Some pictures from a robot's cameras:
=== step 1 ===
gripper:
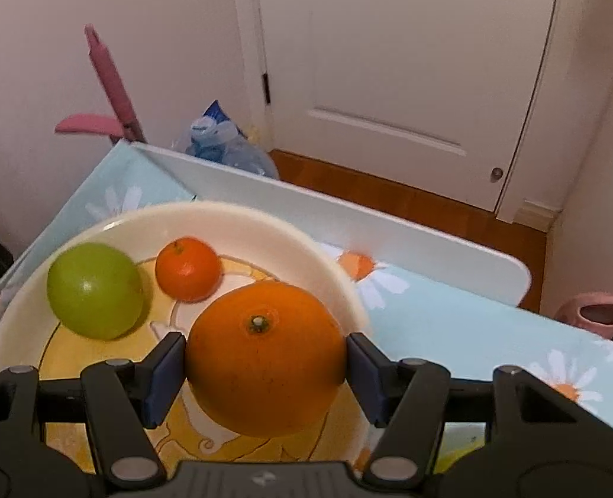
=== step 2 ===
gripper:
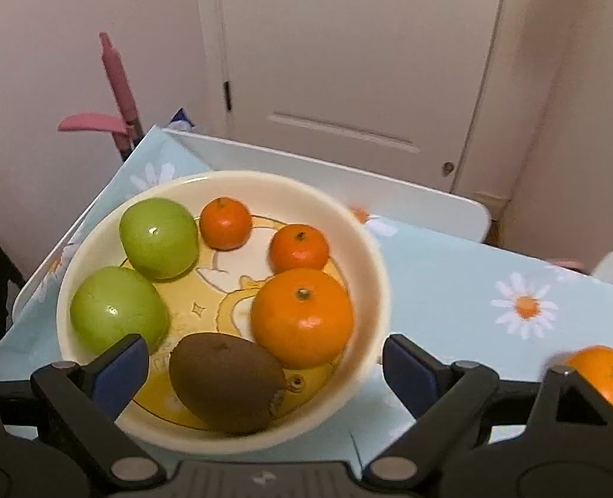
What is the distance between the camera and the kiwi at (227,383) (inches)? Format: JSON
{"estimate_in": 8.0}

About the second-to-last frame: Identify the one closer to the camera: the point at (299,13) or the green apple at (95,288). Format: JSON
{"estimate": "green apple at (95,288)"}

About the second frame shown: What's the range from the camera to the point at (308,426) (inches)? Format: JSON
{"estimate_in": 7.8}

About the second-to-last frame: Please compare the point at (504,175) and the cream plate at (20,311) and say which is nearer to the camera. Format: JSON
{"estimate": "cream plate at (20,311)"}

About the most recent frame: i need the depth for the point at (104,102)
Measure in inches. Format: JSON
{"estimate_in": 34.8}

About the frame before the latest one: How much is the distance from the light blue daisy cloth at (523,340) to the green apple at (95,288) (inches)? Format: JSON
{"estimate_in": 9.1}

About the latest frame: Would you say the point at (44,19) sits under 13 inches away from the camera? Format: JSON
{"estimate": false}

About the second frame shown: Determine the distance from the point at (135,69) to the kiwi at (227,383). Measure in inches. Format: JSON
{"estimate_in": 38.3}

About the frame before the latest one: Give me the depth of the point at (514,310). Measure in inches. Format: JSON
{"estimate_in": 9.3}

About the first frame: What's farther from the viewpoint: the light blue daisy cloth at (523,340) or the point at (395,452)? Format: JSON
{"estimate": "light blue daisy cloth at (523,340)"}

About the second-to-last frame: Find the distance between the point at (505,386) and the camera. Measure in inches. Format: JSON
{"estimate_in": 3.3}

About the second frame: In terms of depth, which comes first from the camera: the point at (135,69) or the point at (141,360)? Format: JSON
{"estimate": "point at (141,360)"}

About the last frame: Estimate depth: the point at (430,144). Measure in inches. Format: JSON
{"estimate_in": 49.5}

